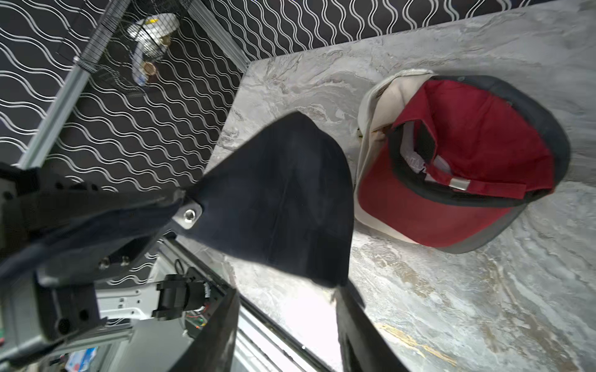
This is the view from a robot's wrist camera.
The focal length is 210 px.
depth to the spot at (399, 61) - 497 mm
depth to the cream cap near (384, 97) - 347 mm
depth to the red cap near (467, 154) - 315 mm
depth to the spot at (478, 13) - 445 mm
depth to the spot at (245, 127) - 722 mm
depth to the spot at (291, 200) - 180 mm
